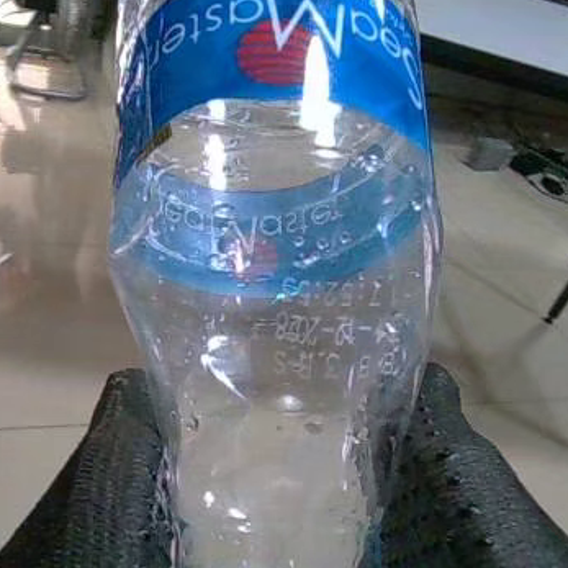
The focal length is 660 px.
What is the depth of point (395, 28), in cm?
8.8
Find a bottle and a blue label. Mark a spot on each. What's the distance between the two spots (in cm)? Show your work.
Bottle: at (236, 334), depth: about 8.2 cm
Blue label: at (236, 35), depth: about 8.2 cm
Difference across the image: about 3.7 cm
Depth difference = 8.2 - 8.2 = 0.0 cm
Distance = sqrt(difference across the image^2 + depth difference^2) = sqrt(3.7^2 + 0.0^2) = 3.7 cm
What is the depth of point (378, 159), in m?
0.083
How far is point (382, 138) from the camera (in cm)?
8.4
